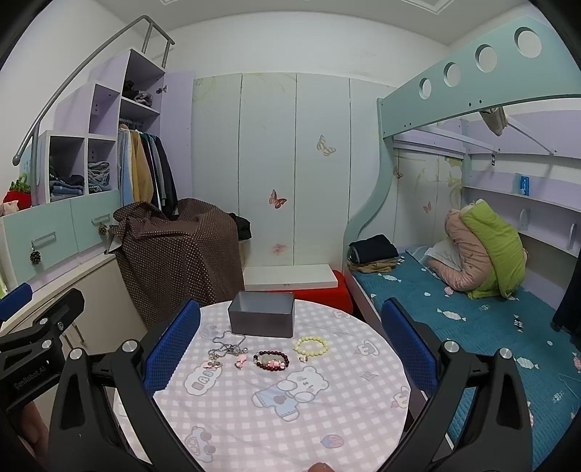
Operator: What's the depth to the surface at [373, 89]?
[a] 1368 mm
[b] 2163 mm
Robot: [a]
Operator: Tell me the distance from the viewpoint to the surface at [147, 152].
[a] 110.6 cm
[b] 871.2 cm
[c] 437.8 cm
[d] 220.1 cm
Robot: [a]
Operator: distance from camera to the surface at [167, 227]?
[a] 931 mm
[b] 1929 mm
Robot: [a]
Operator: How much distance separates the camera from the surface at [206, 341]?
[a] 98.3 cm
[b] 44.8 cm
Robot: [b]
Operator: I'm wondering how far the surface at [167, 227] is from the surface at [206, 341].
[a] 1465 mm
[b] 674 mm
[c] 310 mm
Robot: [b]
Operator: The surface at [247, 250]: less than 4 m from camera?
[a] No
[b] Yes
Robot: [b]
